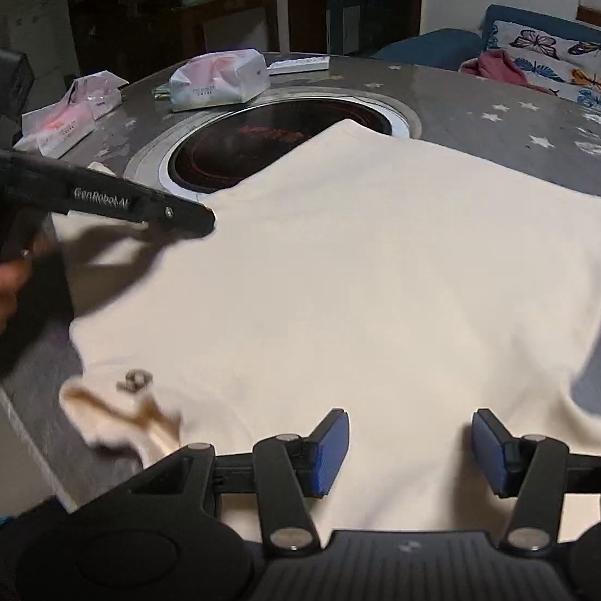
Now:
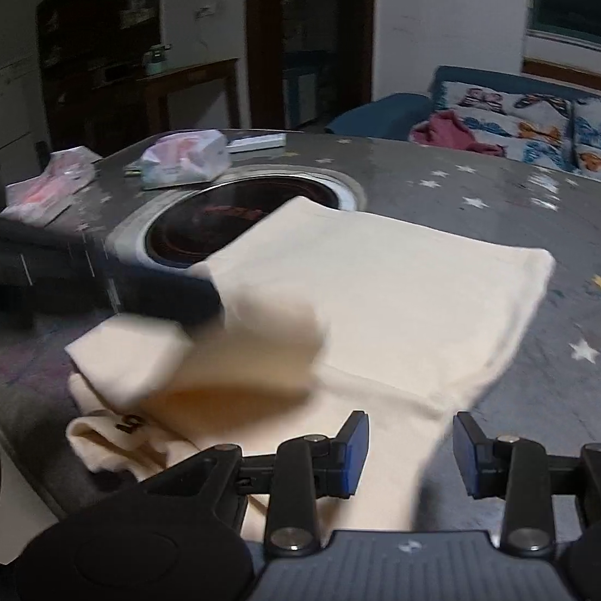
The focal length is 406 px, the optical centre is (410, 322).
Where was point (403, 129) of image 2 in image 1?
[452, 64]
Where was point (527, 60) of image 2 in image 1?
[583, 8]
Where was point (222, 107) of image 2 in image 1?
[260, 35]
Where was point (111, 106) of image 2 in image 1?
[143, 36]
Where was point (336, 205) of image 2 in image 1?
[388, 131]
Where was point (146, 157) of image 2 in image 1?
[175, 77]
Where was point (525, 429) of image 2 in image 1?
out of view
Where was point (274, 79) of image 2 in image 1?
[317, 9]
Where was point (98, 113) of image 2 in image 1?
[130, 44]
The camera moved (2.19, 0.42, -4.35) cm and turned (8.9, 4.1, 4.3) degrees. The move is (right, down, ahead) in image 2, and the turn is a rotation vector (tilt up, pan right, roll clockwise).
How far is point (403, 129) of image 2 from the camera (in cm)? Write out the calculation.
Match in image 1: (452, 64)
Lens distortion: too large to triangulate
Estimated depth ≈ 149.2 cm
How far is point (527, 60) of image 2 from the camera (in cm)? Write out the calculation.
Match in image 1: (583, 8)
Lens distortion: too large to triangulate
Estimated depth ≈ 175.5 cm
